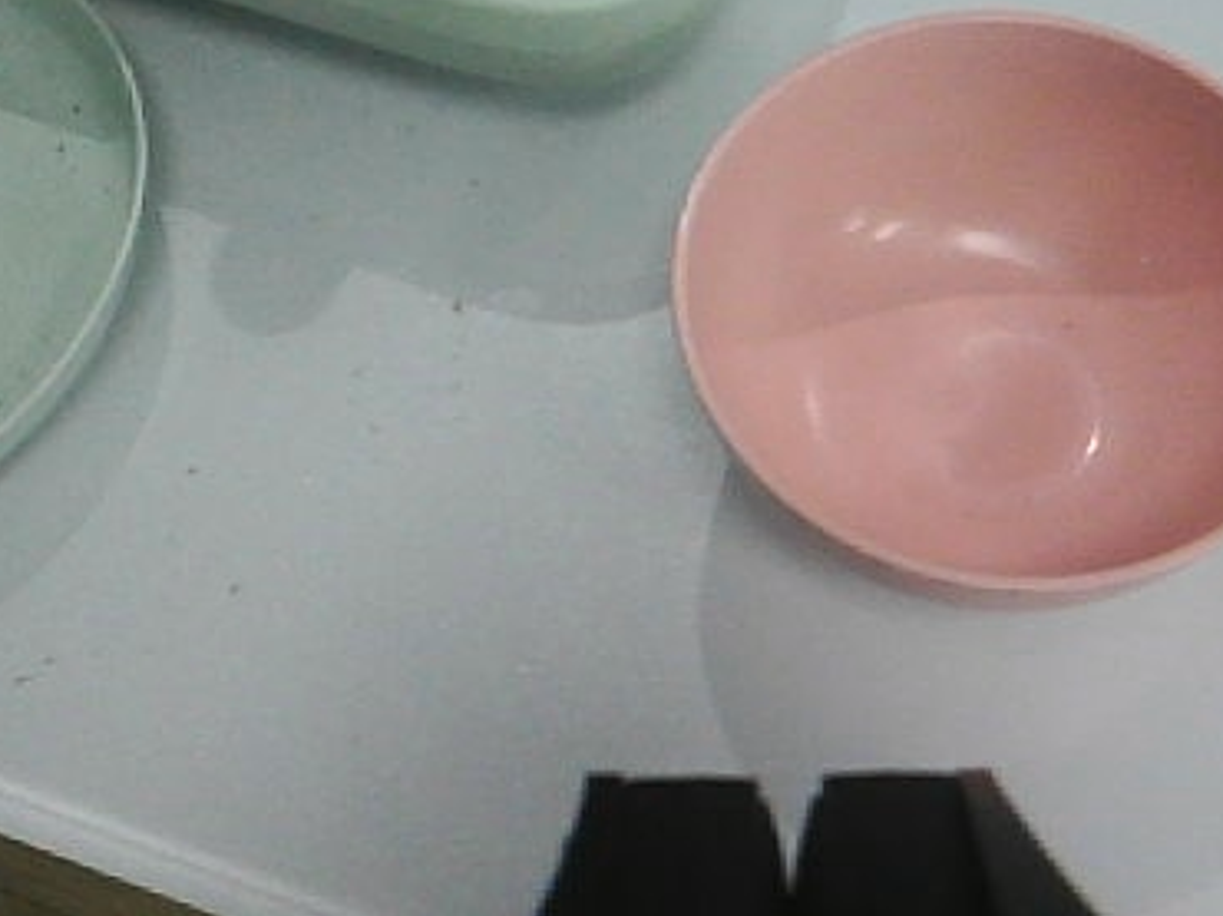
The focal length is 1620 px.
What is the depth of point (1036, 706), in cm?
34.6
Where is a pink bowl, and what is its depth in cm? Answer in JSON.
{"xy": [1016, 295], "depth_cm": 37.1}
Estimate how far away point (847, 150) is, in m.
0.347
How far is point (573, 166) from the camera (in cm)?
40.5
